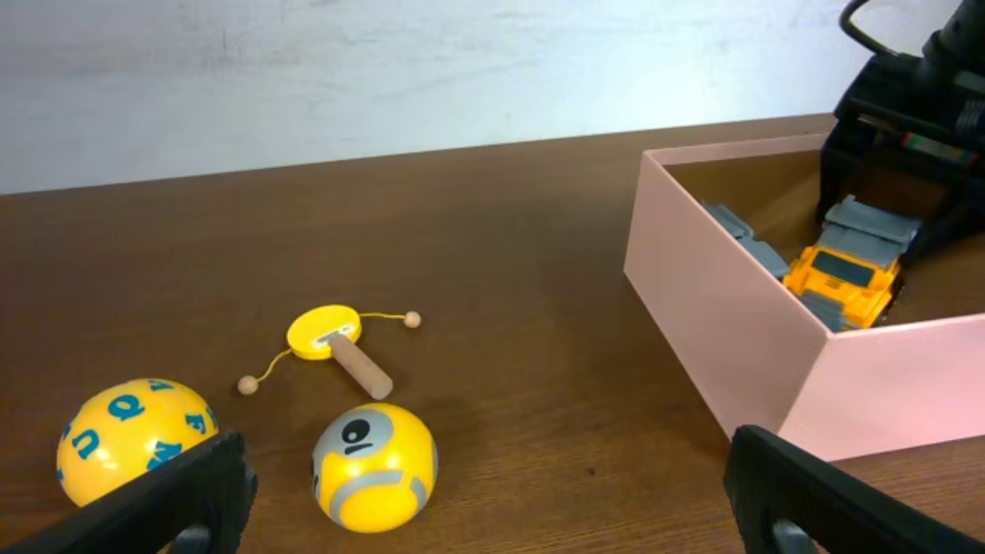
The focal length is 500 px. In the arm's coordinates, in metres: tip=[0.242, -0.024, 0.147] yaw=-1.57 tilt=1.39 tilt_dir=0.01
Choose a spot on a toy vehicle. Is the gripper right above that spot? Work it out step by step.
Toy vehicle: pixel (842, 277)
Where the gripper would land: below the image
Gap right in the image ≈ 0.205 m
Gap up in the image ≈ 0.182 m
Image right, in the arm's axes = (cos(yaw), sin(yaw)) = (cos(-1.57), sin(-1.57)) = (0.001, -1.000)
Image up, in the arm's axes = (-sin(yaw), cos(yaw)) = (1.000, 0.001)
Move = gap right * image right + gap up * image up = 0.205 * (0.001, -1.000) + 0.182 * (1.000, 0.001) = (0.182, -0.205) m
Goal = tip + move = (0.242, -0.024) + (0.182, -0.205) = (0.424, -0.229) m
Distance to move = sqrt(0.182^2 + (-0.205)^2) = 0.274 m
Lined up (within 0.02 m)? 0.274 >= 0.02, so no
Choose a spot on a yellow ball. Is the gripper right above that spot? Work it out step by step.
Yellow ball: pixel (145, 420)
Where the gripper would land: below the image
Gap right in the image ≈ -0.160 m
Gap up in the image ≈ 0.084 m
Image right, in the arm's axes = (cos(yaw), sin(yaw)) = (cos(-1.57), sin(-1.57)) = (0.001, -1.000)
Image up, in the arm's axes = (-sin(yaw), cos(yaw)) = (1.000, 0.001)
Move = gap right * image right + gap up * image up = -0.160 * (0.001, -1.000) + 0.084 * (1.000, 0.001) = (0.084, 0.160) m
Goal = tip + move = (0.242, -0.024) + (0.084, 0.160) = (0.326, 0.136) m
Distance to move = sqrt(0.084^2 + 0.160^2) = 0.181 m
Lined up (within 0.02 m)? 0.181 >= 0.02, so no
